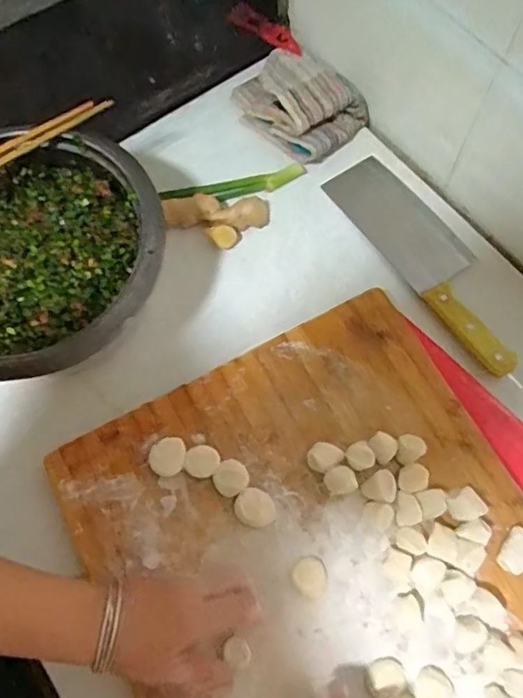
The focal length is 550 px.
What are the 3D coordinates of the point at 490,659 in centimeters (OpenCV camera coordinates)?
(18.2, 24.7, 43.7)

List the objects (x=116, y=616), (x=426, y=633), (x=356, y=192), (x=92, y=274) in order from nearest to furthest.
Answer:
(x=116, y=616) < (x=426, y=633) < (x=92, y=274) < (x=356, y=192)

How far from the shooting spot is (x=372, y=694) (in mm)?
434

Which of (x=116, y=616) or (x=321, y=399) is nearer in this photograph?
(x=116, y=616)

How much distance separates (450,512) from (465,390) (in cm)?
12.4

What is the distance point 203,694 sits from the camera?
1.461 ft

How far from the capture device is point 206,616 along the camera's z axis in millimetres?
399

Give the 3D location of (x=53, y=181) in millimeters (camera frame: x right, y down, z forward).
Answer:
(-213, -171, 562)

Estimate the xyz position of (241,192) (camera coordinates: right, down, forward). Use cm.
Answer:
(-2.3, -18.2, 63.8)

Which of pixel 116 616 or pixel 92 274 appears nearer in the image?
pixel 116 616

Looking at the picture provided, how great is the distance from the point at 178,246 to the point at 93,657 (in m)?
0.41

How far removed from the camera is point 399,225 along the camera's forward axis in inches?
24.81

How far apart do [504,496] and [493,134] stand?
13.64 inches

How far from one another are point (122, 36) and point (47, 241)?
415mm

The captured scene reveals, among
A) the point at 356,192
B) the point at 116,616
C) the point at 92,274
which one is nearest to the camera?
the point at 116,616

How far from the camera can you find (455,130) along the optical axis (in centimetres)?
57.5

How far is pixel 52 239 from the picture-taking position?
0.54 m

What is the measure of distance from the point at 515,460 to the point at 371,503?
150 millimetres

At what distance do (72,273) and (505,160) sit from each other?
1.447 ft

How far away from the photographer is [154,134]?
0.68m

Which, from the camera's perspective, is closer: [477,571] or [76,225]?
[477,571]

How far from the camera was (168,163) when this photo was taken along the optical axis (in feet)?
2.21

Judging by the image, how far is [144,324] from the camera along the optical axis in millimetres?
591
